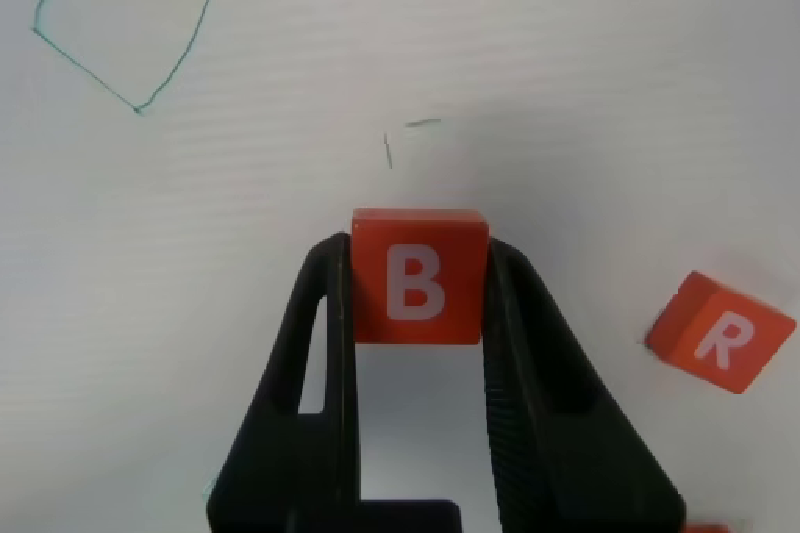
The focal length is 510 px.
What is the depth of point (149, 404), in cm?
19.4
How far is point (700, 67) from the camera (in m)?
0.145
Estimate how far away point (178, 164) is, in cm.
16.4
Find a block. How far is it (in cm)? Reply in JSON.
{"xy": [417, 246], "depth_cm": 10.7}
